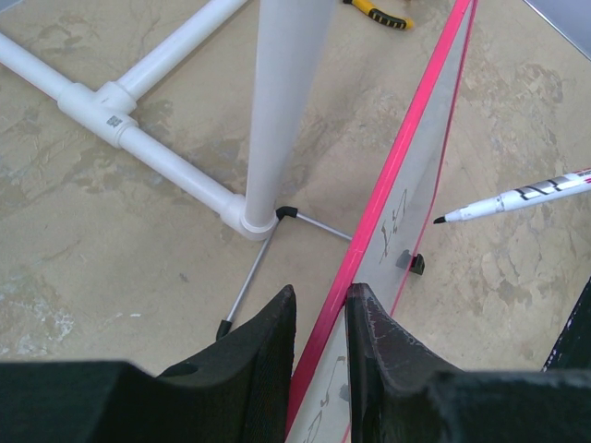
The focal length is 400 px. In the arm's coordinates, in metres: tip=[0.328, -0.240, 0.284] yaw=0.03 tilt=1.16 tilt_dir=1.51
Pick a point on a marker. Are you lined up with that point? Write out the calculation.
Marker: pixel (583, 180)
Going straight down, the gripper lands at: (327, 289)
Offset right in the picture ≈ 0.114 m
Offset up in the picture ≈ 0.052 m
Picture right, in the arm's axes = (cos(yaw), sin(yaw)) = (cos(0.03), sin(0.03)) = (1.000, 0.030)
Picture up, in the arm's axes = (-sin(yaw), cos(yaw)) = (-0.030, 1.000)
Move = offset right × picture right + offset up × picture up = 0.114 × (1.000, 0.030) + 0.052 × (-0.030, 1.000) = (0.112, 0.055) m
New position = tip + move = (0.328, -0.240) + (0.112, 0.055) = (0.440, -0.185) m
Distance to move = √(0.112² + 0.055²) = 0.125 m
Lined up (within 0.02 m)? 0.125 ≥ 0.02, so no
